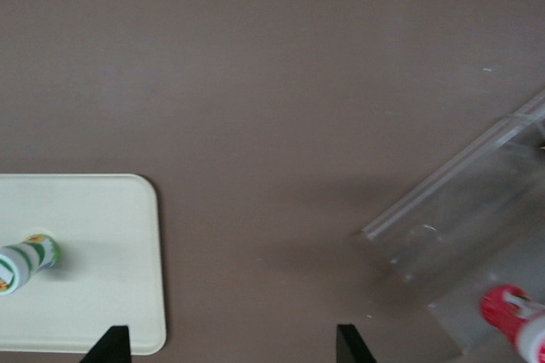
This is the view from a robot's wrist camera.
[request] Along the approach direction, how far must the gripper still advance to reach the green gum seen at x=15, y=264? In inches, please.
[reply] 10.0
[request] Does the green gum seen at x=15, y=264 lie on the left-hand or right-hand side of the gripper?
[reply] left
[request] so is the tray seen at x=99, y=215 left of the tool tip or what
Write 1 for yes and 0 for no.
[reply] 1
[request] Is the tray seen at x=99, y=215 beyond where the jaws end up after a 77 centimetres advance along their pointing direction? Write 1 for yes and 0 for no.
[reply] 0
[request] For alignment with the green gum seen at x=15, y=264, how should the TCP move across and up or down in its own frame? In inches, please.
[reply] 11.0 left; 1.9 down
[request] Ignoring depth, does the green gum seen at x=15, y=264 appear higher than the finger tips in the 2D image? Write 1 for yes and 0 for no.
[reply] 1
